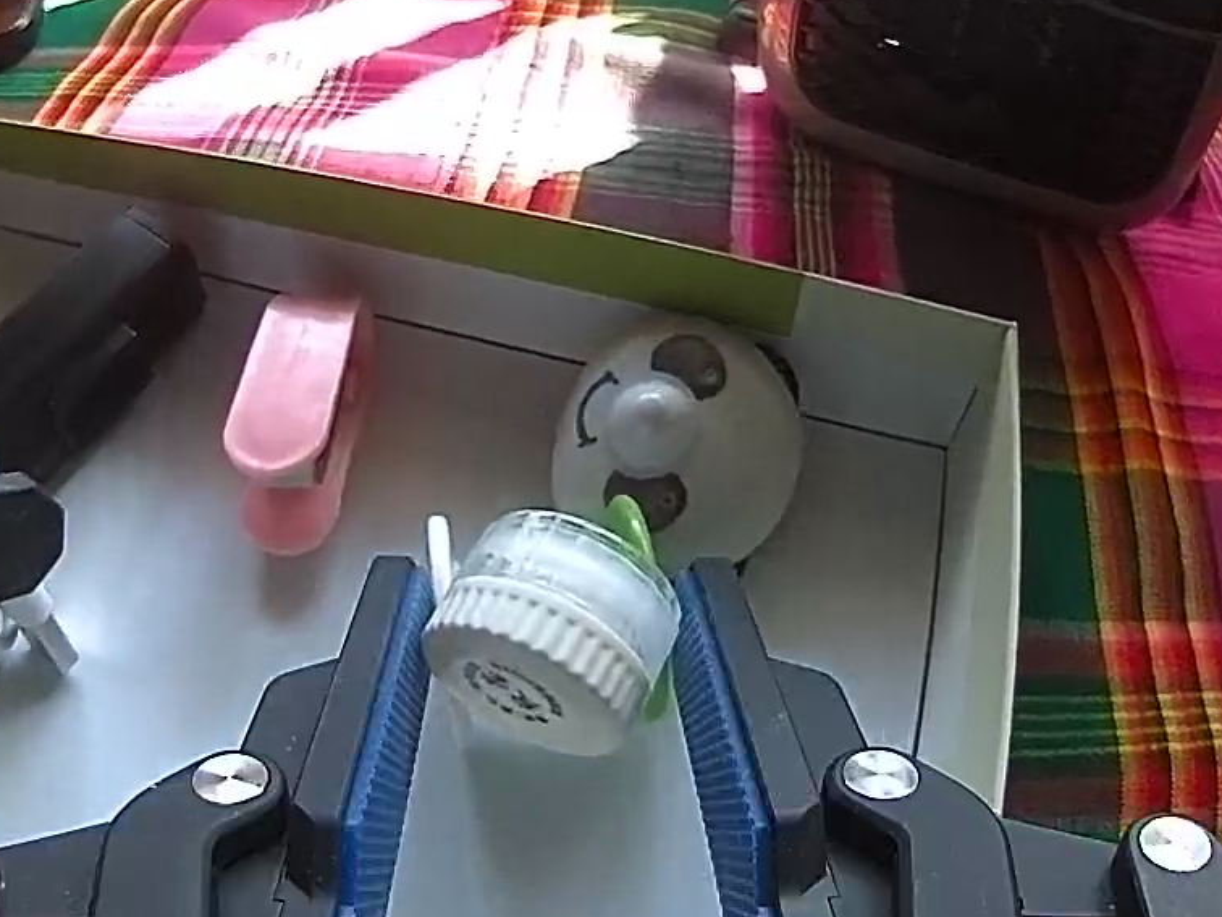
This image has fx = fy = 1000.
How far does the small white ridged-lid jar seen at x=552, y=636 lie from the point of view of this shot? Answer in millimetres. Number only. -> 101
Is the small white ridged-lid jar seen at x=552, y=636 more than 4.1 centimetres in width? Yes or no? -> No.
